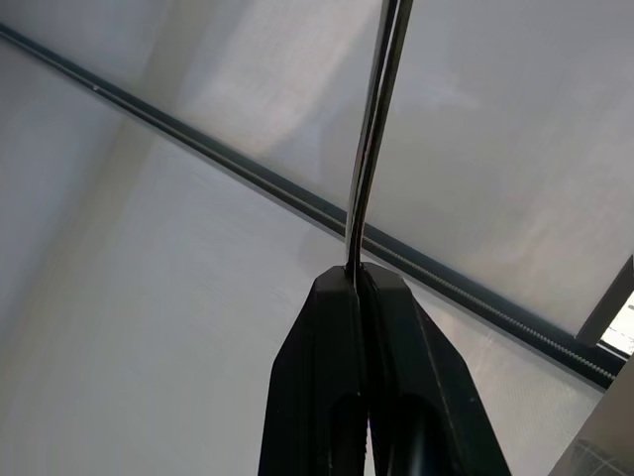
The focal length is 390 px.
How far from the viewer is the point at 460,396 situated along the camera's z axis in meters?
0.061

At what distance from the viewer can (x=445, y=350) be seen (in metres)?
0.067

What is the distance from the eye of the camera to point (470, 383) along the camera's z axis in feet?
0.206

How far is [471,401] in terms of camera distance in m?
0.061

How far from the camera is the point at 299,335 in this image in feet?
0.234

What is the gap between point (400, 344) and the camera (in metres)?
0.066
